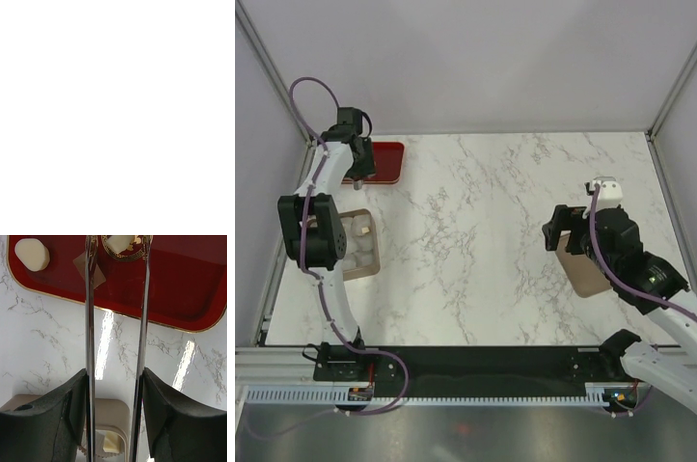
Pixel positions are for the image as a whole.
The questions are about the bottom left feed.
Camera-to-red tray located at 189,287 range in millimetres? Tell me briefly. -> Maybe 204 millimetres.
Left/right offset of the red tray located at 189,287 with respect to the end effector in millimetres? Tell me briefly. -> My estimate is 83 millimetres right.
